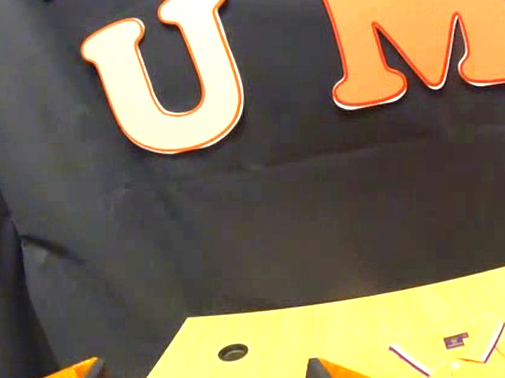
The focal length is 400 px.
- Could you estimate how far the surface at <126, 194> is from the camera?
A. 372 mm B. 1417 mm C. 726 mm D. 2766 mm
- C. 726 mm
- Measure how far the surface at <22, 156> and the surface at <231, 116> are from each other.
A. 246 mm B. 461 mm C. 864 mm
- B. 461 mm
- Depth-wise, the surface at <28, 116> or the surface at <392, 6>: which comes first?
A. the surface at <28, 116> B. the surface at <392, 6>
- B. the surface at <392, 6>
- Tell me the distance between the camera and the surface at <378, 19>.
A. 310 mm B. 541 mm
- B. 541 mm
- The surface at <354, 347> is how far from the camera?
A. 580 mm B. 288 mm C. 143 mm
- A. 580 mm
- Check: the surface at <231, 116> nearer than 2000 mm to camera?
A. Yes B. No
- A. Yes
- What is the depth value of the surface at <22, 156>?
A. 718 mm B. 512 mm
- A. 718 mm
